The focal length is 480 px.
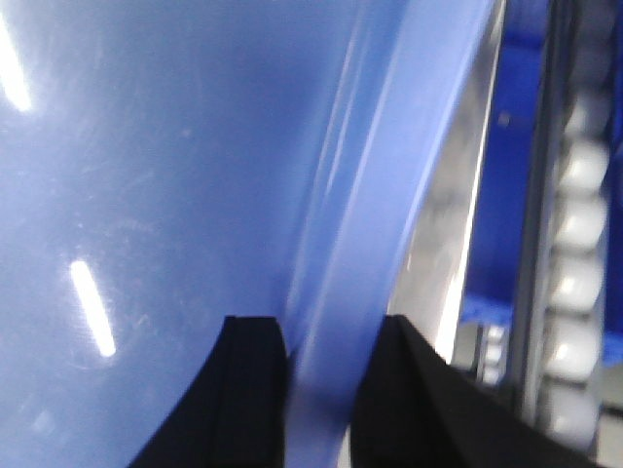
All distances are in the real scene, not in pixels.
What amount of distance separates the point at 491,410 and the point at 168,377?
140mm

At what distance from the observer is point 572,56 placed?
12.16 inches

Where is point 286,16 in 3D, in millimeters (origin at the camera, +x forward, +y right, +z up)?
(183, -9, 76)

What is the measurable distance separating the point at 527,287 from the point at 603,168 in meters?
0.086

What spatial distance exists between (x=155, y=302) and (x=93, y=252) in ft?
0.096

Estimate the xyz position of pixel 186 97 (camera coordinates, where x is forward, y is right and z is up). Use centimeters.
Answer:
(18.6, -4.8, 4.7)

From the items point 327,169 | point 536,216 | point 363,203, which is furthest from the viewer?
point 536,216

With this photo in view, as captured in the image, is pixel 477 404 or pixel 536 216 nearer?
pixel 477 404

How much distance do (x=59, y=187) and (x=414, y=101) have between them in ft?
0.464

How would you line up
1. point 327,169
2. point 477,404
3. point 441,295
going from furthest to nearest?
1. point 441,295
2. point 327,169
3. point 477,404

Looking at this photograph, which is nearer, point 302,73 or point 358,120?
point 358,120

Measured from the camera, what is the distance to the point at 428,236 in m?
0.236

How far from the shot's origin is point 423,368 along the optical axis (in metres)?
0.086

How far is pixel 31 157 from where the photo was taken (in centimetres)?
18.0

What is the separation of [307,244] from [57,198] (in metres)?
0.094

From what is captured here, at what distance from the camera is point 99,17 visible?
18.1 centimetres

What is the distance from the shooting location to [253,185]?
0.186 meters

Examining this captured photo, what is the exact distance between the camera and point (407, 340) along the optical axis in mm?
95

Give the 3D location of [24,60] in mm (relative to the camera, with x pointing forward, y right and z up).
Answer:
(179, -106, 58)

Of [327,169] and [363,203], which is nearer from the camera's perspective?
[363,203]

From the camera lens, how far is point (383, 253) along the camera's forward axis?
0.099 m

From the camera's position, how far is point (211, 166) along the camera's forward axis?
0.610ft
